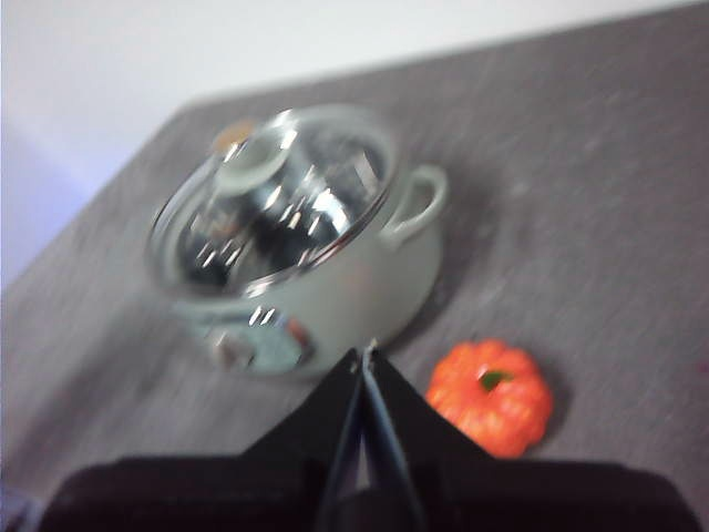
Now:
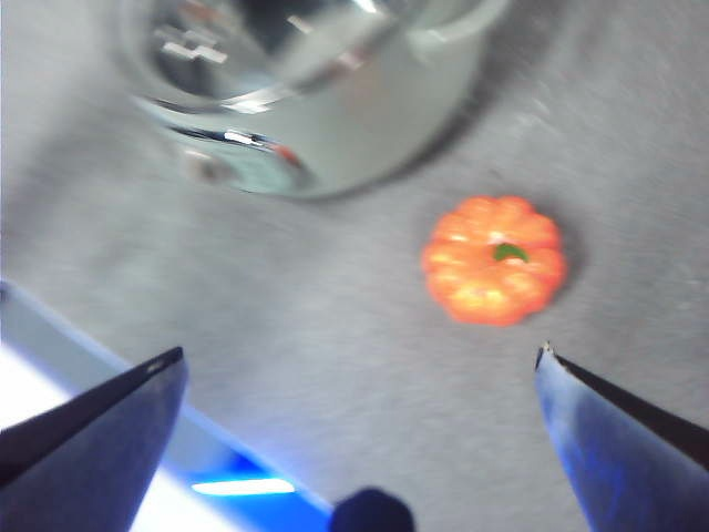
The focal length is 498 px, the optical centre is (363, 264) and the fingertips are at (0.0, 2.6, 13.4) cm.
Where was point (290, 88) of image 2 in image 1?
[296, 271]
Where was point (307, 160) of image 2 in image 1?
[314, 331]
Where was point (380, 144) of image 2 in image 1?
[372, 316]
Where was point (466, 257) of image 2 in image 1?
[462, 392]
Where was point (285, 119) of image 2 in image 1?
[294, 295]
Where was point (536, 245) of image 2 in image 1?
[518, 370]
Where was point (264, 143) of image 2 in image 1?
[279, 320]
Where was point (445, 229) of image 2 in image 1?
[440, 375]
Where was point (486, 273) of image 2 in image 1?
[481, 402]
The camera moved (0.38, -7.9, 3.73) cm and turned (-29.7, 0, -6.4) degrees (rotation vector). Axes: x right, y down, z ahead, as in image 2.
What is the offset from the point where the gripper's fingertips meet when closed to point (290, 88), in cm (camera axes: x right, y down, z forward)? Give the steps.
Same point in image 1: (296, 271)
Lens distortion: small
Without the rotation = (296, 271) rotated by (29.7, 0, 6.4) degrees = (302, -20)
Shift in y = -20 - 88 = -108 px
Pixels from centre = -20 - 264 = -284 px
Depth = (focal length · move down - pixels from centre · move ahead) / shift = (498 · (-7.9) - (-284) · 3.73) / (-108) = (-3934.2 - (-1059.32)) / (-108) = -2874.88 / (-108) = 26.6 cm
Right of the camera = (x - centre x) · depth / focal length = (290 - 363) · 26.6 / 498 = -3.9 cm
Down from the camera = (y - centre y) · depth / focal length = (88 - 264) · 26.6 / 498 = -9.4 cm
Offset = (right, down, depth) - fingertips = (-3.9, -9.4, 26.6) - (0.0, 2.6, 13.4) = (-3.9, -12.0, 13.2) cm
If I closed now, would that point be between the fingertips? no
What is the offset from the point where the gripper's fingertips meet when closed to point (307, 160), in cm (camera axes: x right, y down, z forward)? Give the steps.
Same point in image 1: (314, 331)
Lens distortion: small
Without the rotation = (314, 331) rotated by (29.7, 0, 6.4) degrees = (318, 56)
Shift in y = 56 - 160 = -104 px
Pixels from centre = 56 - 264 = -208 px
Depth = (focal length · move down - pixels from centre · move ahead) / shift = (498 · (-7.9) - (-208) · 3.73) / (-104) = (-3934.2 - (-775.84)) / (-104) = -3158.36 / (-104) = 30.4 cm
Right of the camera = (x - centre x) · depth / focal length = (307 - 363) · 30.4 / 498 = -3.4 cm
Down from the camera = (y - centre y) · depth / focal length = (160 - 264) · 30.4 / 498 = -6.3 cm
Offset = (right, down, depth) - fingertips = (-3.4, -6.3, 30.4) - (0.0, 2.6, 13.4) = (-3.4, -8.9, 17.0) cm
If I closed now, would that point be between the fingertips? no
